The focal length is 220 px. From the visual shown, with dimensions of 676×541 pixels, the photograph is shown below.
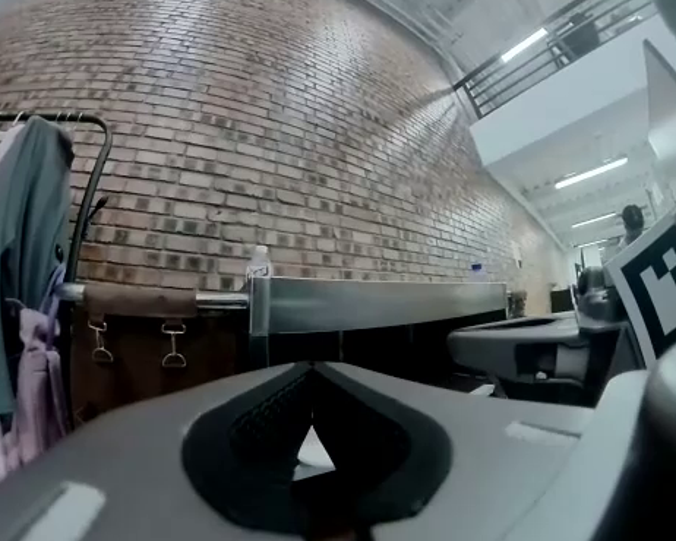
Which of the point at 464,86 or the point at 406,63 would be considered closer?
the point at 406,63

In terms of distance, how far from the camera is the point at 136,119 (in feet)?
1.751

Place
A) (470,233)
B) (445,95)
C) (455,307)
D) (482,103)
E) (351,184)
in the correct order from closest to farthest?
1. (455,307)
2. (351,184)
3. (470,233)
4. (445,95)
5. (482,103)

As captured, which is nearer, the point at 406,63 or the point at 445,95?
the point at 406,63

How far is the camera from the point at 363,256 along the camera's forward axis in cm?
100.3

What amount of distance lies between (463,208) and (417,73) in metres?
1.748

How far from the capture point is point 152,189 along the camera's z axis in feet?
1.868

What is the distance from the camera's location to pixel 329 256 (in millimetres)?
907

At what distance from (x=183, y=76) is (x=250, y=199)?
2.365 feet

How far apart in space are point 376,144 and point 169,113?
43.54 inches

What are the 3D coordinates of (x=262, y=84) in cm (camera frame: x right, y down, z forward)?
(-35.9, -94.5, 85.8)

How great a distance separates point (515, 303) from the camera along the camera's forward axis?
2.262 ft

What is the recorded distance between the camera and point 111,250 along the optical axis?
0.483 m

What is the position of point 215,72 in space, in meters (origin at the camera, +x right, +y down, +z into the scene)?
(-0.564, -0.958, 0.728)

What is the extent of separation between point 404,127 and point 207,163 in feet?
4.642

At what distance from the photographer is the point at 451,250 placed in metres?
1.447

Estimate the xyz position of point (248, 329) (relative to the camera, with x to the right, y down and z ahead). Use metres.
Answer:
(-0.117, 0.080, 0.271)

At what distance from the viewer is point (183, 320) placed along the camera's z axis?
242mm

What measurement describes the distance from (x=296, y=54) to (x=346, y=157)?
2.740 feet

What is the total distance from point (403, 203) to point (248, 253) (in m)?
0.919

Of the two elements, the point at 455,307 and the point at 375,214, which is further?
the point at 375,214

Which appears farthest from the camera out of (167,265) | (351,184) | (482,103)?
(482,103)

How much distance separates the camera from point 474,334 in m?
0.145
